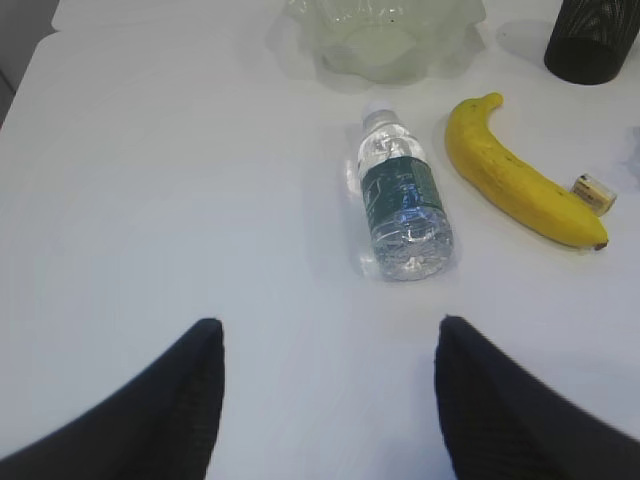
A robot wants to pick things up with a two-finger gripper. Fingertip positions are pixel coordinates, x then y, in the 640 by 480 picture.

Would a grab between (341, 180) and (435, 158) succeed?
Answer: Yes

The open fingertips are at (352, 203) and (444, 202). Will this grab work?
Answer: Yes

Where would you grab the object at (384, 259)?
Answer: [[346, 179], [436, 169]]

